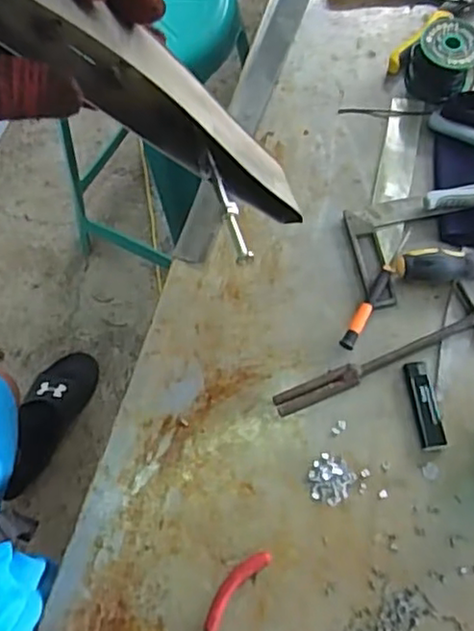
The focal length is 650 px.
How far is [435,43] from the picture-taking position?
701 mm

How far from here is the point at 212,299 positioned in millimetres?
674

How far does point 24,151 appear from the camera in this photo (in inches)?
63.78

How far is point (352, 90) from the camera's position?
0.754 meters

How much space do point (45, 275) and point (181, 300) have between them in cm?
91.8

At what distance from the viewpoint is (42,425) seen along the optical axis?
51.16 inches

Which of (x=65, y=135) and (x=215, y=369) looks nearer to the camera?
(x=215, y=369)

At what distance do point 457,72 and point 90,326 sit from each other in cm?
98.9

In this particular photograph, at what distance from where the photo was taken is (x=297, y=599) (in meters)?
0.586

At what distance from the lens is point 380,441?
2.039ft

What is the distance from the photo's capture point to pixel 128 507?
61.3cm

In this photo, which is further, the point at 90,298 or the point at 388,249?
the point at 90,298

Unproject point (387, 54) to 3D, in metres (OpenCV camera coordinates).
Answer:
(0.189, -0.326, 0.775)

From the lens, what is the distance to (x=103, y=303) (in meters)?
1.478

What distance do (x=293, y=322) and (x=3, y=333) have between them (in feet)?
3.264

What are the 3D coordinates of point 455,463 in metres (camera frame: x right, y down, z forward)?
(0.200, 0.133, 0.618)

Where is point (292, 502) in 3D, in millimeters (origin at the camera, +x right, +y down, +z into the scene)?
(50, 166, 612)

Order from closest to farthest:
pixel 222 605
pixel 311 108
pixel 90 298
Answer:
pixel 222 605
pixel 311 108
pixel 90 298

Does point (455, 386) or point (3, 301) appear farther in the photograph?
point (3, 301)

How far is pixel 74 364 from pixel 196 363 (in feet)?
2.656

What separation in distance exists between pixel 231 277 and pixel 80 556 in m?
0.294

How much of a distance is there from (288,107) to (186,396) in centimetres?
35.9

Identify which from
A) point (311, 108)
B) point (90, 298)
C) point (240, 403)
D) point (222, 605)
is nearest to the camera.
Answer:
point (222, 605)
